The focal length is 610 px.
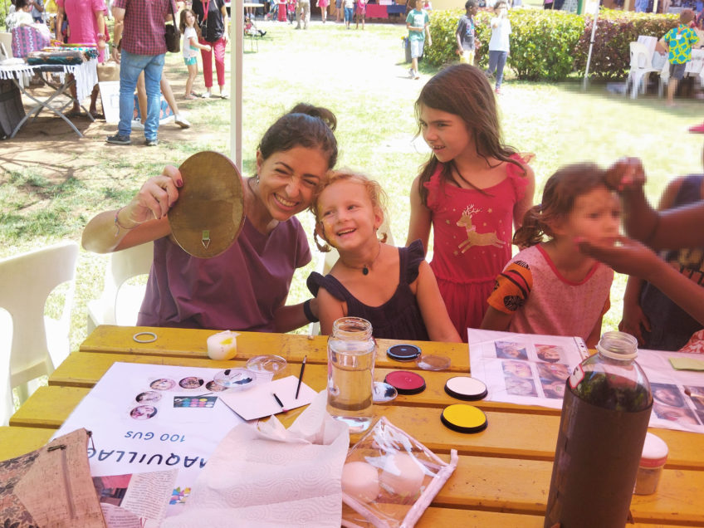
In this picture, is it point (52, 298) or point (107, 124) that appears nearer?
point (52, 298)

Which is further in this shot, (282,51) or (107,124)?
(282,51)

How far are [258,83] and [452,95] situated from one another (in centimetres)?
971

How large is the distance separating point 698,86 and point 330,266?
1993 mm

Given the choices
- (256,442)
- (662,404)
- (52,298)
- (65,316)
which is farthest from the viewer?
(52,298)

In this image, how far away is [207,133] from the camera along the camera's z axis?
7485 mm

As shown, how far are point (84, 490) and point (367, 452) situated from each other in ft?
1.56

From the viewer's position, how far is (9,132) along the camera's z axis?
7110 millimetres

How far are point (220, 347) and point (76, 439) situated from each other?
45cm

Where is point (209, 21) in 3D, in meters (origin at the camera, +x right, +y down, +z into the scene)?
(-2.00, -3.42, 8.59)

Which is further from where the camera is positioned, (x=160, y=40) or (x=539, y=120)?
(x=539, y=120)

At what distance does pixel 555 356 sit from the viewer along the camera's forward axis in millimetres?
1538

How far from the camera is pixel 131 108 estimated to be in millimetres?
6703

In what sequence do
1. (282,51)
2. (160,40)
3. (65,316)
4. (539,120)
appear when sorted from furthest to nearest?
(282,51)
(539,120)
(160,40)
(65,316)

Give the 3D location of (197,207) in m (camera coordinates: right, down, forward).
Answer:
(-0.36, -0.13, 1.44)

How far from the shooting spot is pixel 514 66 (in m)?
6.95

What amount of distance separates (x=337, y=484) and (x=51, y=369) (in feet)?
4.80

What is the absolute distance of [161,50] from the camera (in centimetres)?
616

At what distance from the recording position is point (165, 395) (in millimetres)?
1329

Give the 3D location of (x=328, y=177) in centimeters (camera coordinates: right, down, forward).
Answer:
(-7, -26, 180)

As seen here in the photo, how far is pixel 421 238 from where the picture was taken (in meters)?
2.49

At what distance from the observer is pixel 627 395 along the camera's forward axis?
829mm

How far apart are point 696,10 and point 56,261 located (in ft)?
6.87
